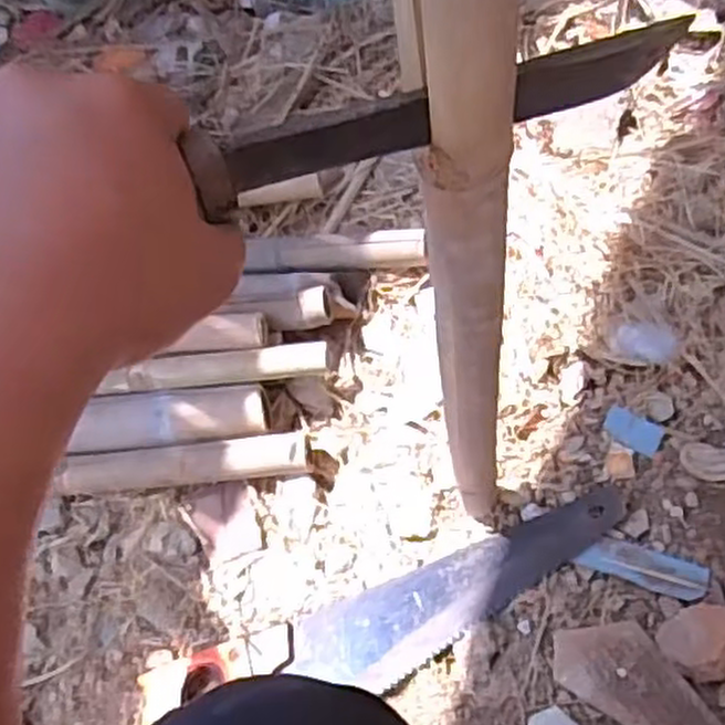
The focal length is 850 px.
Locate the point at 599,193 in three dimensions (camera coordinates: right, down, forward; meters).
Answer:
(0.296, -0.210, 1.041)

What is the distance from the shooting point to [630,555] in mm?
832

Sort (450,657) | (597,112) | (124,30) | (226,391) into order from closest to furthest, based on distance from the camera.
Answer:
(450,657)
(226,391)
(597,112)
(124,30)

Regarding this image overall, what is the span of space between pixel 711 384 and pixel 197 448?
557 mm

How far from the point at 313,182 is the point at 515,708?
68.4 cm

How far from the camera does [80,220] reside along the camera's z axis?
245mm

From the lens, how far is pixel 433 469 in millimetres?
898

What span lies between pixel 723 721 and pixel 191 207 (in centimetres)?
70.8

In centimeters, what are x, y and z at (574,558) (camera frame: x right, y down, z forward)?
(21.4, 19.8, 83.6)

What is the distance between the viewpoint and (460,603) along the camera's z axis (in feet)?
2.694

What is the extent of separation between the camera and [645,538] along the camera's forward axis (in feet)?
2.755

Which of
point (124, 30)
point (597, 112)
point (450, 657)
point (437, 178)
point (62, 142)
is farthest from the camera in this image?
point (124, 30)

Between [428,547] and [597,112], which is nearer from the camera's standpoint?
[428,547]

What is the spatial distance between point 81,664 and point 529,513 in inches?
18.64

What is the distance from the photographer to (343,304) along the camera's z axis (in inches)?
38.64

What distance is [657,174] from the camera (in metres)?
1.060

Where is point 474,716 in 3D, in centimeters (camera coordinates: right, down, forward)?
(10.5, 33.0, 77.7)

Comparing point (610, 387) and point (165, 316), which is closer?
point (165, 316)

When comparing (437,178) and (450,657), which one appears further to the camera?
(450,657)

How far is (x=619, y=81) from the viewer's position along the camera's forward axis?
375mm

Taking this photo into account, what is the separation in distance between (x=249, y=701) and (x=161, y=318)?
21.5 cm

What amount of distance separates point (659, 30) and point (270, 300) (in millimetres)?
613

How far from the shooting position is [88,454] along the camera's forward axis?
92.4 centimetres
